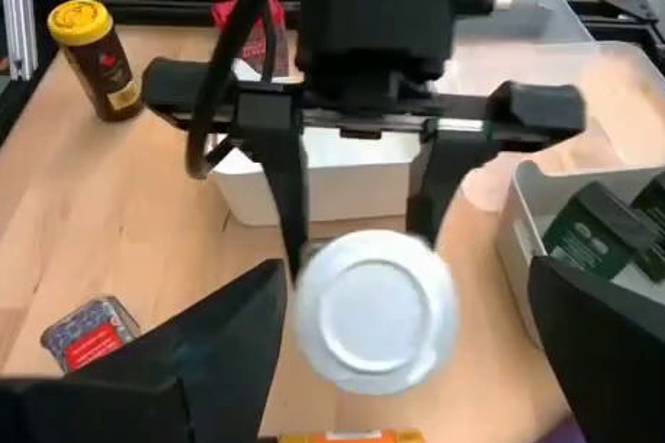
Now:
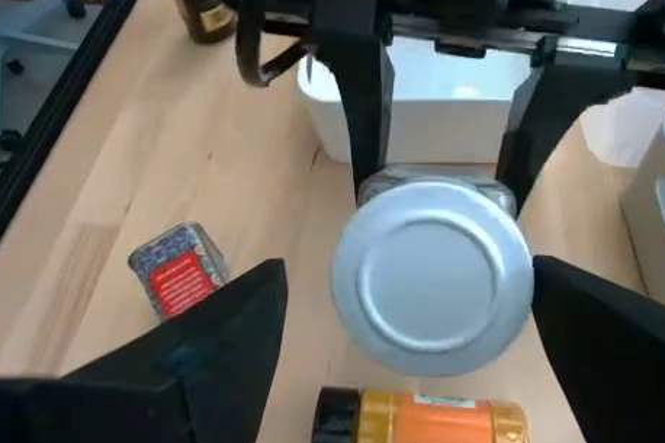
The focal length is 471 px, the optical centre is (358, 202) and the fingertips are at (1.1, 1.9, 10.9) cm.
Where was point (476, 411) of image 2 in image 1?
[382, 440]
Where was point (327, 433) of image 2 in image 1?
out of view
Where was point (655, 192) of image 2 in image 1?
[514, 230]
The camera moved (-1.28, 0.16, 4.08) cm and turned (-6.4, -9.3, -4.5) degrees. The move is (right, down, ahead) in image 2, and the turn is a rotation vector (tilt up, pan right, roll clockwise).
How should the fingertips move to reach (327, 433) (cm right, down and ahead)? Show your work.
Match in image 1: out of view, so can't triangulate
Estimated depth ≈ 24.4 cm
Right of the camera = (x - centre x) * depth / focal length = (327 - 358) * 24.4 / 471 = -1.6 cm
Down from the camera = (y - centre y) * depth / focal length = (433 - 202) * 24.4 / 471 = 12.0 cm
Offset = (right, down, depth) - fingertips = (-1.6, 12.0, 24.4) - (1.1, 1.9, 10.9) = (-2.7, 10.1, 13.5) cm
Between the fingers? no
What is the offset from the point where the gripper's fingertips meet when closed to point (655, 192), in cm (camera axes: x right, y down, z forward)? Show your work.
Match in image 1: (514, 230)
Lens distortion: small
Without the rotation = (514, 230) rotated by (6.4, 9.3, 4.5) degrees = (603, 194)
Disparity in x = 603 - 655 = -52 px
Pixels from centre = 603 - 358 = 245 px
Depth = (focal length * move right - pixels from centre * move ahead) / disparity = (471 * (-1.28) - 245 * 4.08) / (-52) = (-602.88 - 999.6) / (-52) = -1602.48 / (-52) = 30.8 cm
Right of the camera ≈ 19.7 cm
Down from the camera ≈ -0.7 cm
Offset = (right, down, depth) - fingertips = (19.7, -0.7, 30.8) - (1.1, 1.9, 10.9) = (18.6, -2.6, 19.9) cm
Between the fingers? no
